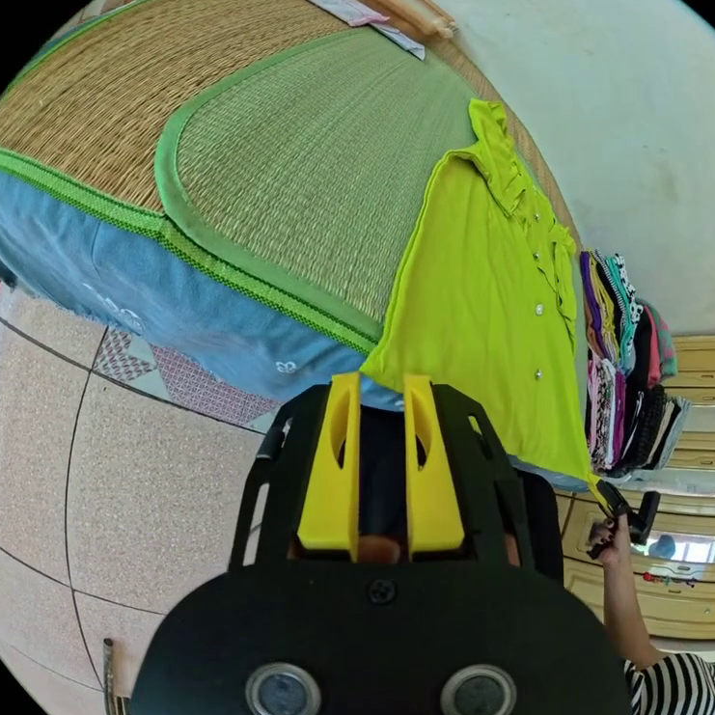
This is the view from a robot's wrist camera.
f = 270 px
Please report the distance between the lens and the spot at pixel (x=520, y=164).
Answer:
Close to 46.9 centimetres.
Distance of the spot at pixel (x=404, y=184) from the lens?
Answer:
I'd say 24.3 centimetres.
Along the viewing direction, how far away is the spot at pixel (x=505, y=322)?
Answer:
Roughly 33.8 centimetres.
please estimate depth for the spot at pixel (x=312, y=304)
Answer:
Somewhere near 17.5 centimetres.
I need to know which of the spot at pixel (x=153, y=463) and the spot at pixel (x=544, y=319) is farther from the camera.
Answer:
The spot at pixel (x=153, y=463) is farther.
distance from camera to the spot at pixel (x=474, y=504)?
Answer:
It's 6.2 centimetres away.
